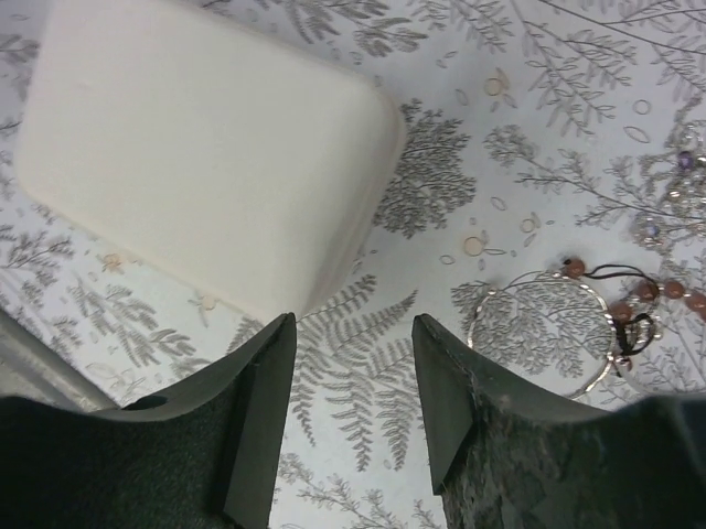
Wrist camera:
Input: i need the depth for the surface at [405, 291]
Answer in a sentence.
Output: The distance between the lens and the surface at [405, 291] is 0.213 metres.
Input: What's the camera's distance to the surface at [198, 49]? Answer in a sentence.
Output: The estimated depth of the surface at [198, 49] from the camera is 0.168 metres.
Input: Please estimate how far the surface at [405, 291] lies from the surface at [233, 455]. Answer in a sentence.
Output: The surface at [233, 455] lies at a distance from the surface at [405, 291] of about 0.145 metres.
Input: How far into the scene is the surface at [368, 481], counting from the camera? Answer in a sentence.
Output: The depth of the surface at [368, 481] is 0.230 metres.
